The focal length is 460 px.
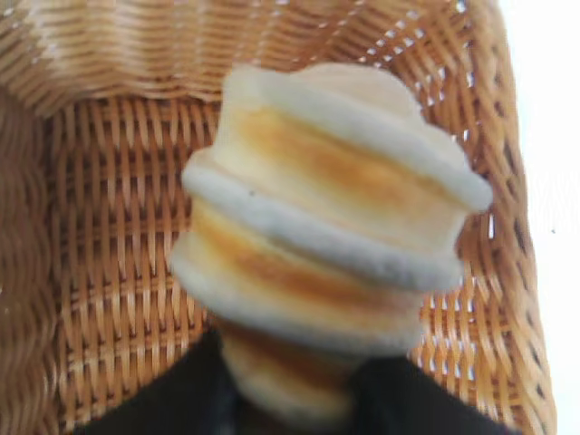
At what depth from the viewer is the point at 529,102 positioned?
25.2 centimetres

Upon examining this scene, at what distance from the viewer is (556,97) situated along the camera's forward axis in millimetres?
259

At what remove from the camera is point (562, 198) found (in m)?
0.263

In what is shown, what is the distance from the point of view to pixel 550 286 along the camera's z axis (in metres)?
0.261

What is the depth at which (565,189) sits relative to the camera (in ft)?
0.865

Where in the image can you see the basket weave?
[117,182]

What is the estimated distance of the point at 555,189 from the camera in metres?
0.261

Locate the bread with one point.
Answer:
(336, 207)
